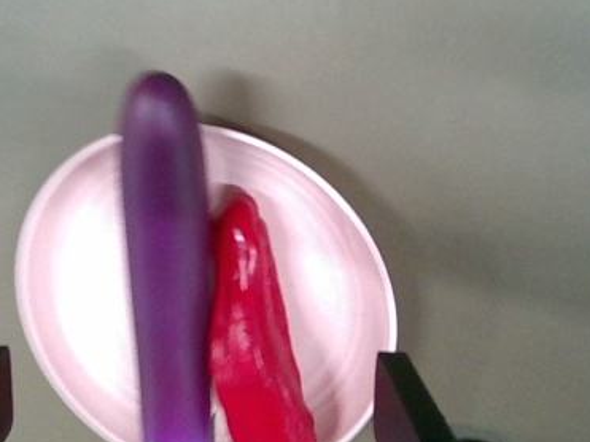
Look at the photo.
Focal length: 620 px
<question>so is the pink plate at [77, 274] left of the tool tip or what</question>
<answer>Yes.</answer>
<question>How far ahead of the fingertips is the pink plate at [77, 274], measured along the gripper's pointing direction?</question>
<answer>17.3 cm.</answer>
